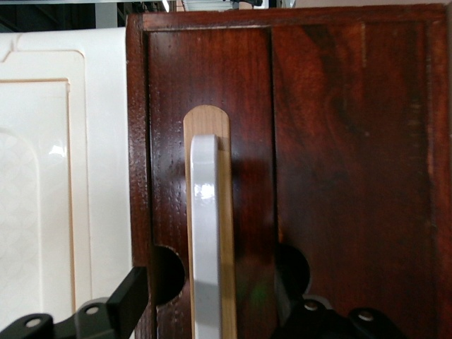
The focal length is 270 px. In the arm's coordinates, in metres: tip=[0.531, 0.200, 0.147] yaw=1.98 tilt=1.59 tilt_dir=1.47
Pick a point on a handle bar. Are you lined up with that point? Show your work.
Handle bar: pixel (206, 240)
Going straight down, the gripper lands at: (207, 261)
Offset right in the picture ≈ -0.020 m
Offset up in the picture ≈ -0.010 m, ignoring height (the point only appears above the landing spot because of the viewpoint)
Picture right, in the arm's axes = (cos(yaw), sin(yaw)) = (cos(1.98), sin(1.98)) = (-0.398, 0.917)
Picture up, in the arm's axes = (-sin(yaw), cos(yaw)) = (-0.917, -0.398)
Move = offset right · picture right + offset up · picture up = -0.020 · (-0.398, 0.917) + (-0.010) · (-0.917, -0.398) = (0.017, -0.014) m
Target = tip + move = (0.531, 0.200) + (0.017, -0.014) = (0.548, 0.186) m
Distance to move = √(0.017² + (-0.014)²) = 0.022 m
Lined up (within 0.02 m)? 0.022 ≥ 0.02, so no
